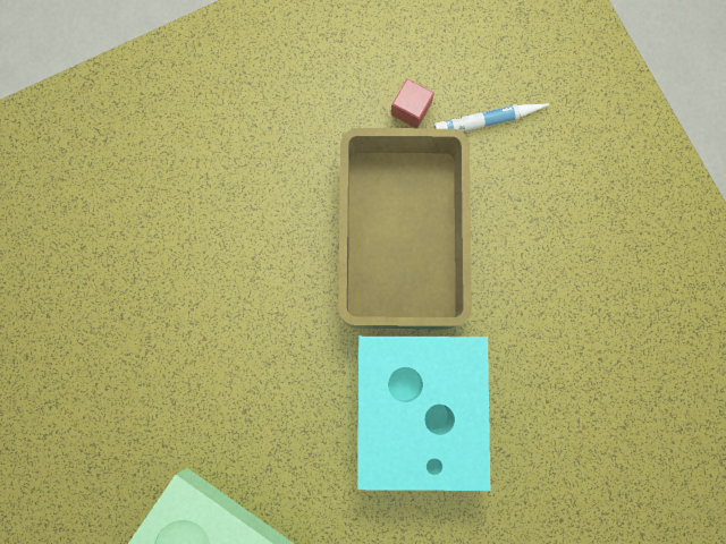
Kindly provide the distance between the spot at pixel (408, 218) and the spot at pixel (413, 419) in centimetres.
17.5

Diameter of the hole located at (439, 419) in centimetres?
2.4

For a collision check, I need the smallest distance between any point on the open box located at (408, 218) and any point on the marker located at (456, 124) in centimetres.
0.8

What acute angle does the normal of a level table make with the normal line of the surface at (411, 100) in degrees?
0

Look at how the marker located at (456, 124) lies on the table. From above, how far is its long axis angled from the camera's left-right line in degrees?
13

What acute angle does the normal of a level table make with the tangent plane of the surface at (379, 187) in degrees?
90

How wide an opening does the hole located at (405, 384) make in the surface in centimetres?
2.8

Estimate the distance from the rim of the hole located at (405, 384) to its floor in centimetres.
2.5

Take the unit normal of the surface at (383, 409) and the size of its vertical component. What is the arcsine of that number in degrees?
90

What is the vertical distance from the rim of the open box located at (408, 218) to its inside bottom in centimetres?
4.5

